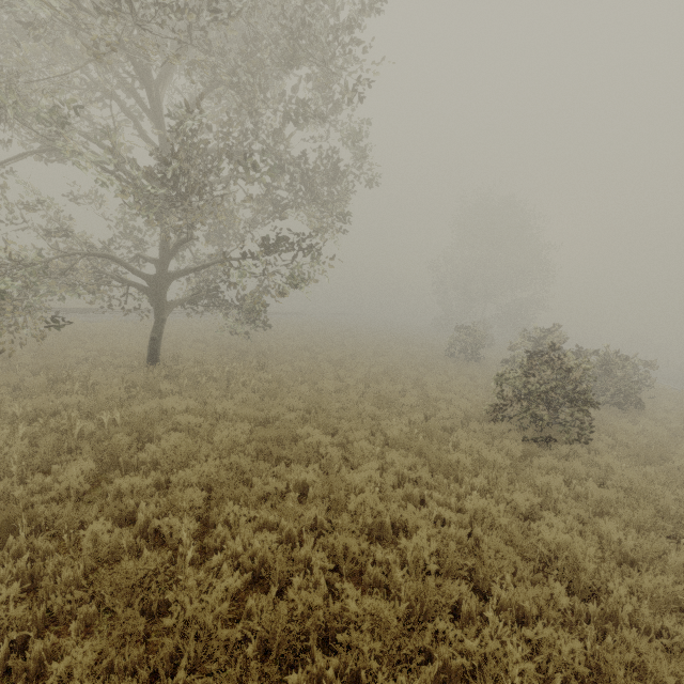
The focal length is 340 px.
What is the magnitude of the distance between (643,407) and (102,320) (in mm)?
30647

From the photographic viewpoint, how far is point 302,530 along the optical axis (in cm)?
514

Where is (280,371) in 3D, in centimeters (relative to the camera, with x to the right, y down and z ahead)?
(-278, 133, 1547)

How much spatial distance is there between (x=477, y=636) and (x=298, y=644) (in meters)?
2.22

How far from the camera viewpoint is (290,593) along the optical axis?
372 cm

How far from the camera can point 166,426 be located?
7961mm

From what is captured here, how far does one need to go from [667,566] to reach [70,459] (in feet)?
34.2

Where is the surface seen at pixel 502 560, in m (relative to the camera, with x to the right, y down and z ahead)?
(2.25, 3.06, 4.79)

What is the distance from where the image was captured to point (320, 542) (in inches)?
207

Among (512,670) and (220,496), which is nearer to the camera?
(512,670)

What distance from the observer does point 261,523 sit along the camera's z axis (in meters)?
5.34

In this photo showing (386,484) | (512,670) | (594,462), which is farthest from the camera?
(594,462)

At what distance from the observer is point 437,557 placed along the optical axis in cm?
500

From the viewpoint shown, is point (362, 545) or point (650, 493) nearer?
point (362, 545)

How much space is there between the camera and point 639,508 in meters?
6.56

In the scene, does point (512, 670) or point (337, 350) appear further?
point (337, 350)

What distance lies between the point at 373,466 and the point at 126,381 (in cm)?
786

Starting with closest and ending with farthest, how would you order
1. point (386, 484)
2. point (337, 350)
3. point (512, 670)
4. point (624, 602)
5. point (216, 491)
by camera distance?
point (512, 670), point (624, 602), point (216, 491), point (386, 484), point (337, 350)

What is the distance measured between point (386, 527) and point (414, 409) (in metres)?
6.21

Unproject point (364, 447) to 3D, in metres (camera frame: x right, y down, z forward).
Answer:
(0.51, 2.35, 7.62)

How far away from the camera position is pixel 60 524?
16.0 feet

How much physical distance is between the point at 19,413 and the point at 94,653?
22.3 ft

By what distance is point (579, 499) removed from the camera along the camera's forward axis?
23.6 feet
